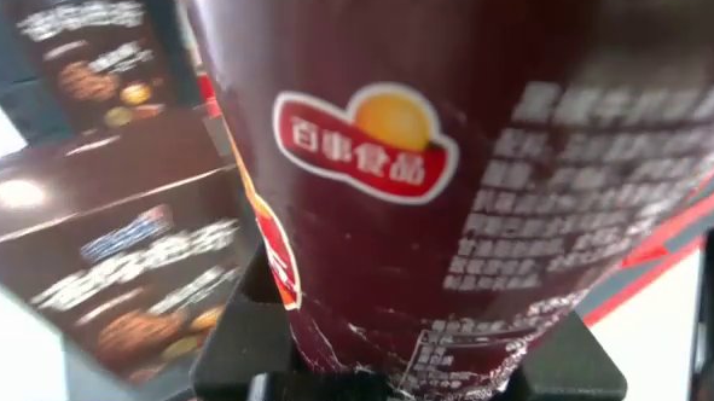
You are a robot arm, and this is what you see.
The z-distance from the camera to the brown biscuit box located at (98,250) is fourteen centimetres.
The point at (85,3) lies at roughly twenty-nine centimetres from the camera.
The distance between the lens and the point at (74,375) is twenty-three centimetres.
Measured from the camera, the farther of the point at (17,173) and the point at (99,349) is the point at (99,349).
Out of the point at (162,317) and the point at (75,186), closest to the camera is the point at (75,186).
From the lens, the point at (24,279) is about thirteen centimetres away.
